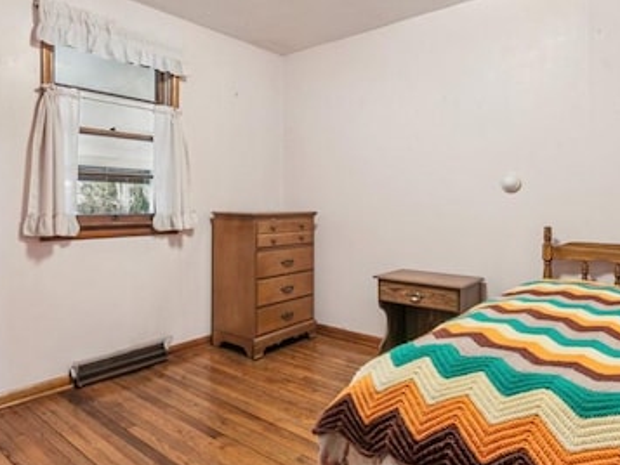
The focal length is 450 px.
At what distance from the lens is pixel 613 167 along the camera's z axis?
8.43 ft

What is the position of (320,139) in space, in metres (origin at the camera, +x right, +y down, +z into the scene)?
(0.07, -0.79, 3.73)

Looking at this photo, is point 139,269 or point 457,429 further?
point 139,269

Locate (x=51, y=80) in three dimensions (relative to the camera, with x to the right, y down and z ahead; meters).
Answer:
(-1.46, -0.86, 2.33)

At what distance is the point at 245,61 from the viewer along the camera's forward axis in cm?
360

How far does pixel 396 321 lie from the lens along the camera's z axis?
3169 millimetres

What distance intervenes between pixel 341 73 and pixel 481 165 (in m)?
1.34

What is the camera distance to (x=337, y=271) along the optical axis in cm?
367

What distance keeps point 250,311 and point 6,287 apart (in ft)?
4.92

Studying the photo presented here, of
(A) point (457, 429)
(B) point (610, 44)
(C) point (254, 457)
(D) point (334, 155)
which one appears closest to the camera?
(A) point (457, 429)

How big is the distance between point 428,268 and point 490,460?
2.35 m

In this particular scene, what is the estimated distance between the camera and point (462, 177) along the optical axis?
305 cm

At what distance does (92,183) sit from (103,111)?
18.2 inches

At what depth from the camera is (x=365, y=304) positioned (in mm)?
3529

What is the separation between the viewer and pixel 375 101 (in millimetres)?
3401

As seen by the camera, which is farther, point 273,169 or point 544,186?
point 273,169

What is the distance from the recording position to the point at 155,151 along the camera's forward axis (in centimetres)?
292

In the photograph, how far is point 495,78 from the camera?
9.47ft

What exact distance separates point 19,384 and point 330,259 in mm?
2290

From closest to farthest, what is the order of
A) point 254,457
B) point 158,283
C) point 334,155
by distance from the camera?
point 254,457, point 158,283, point 334,155

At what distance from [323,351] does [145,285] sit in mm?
1363

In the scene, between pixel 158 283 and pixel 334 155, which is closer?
pixel 158 283

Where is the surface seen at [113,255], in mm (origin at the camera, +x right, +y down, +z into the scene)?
(-1252, 143, 2733)
